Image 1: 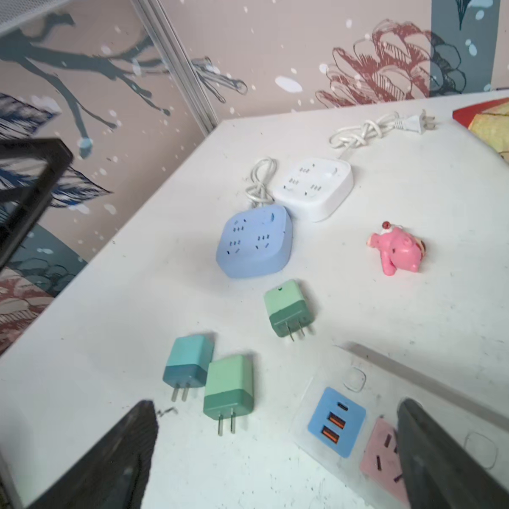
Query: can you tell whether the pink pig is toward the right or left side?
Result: Right
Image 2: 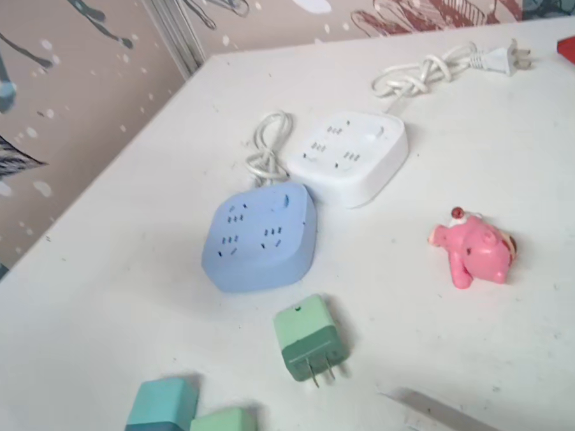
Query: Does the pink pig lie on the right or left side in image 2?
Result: Right
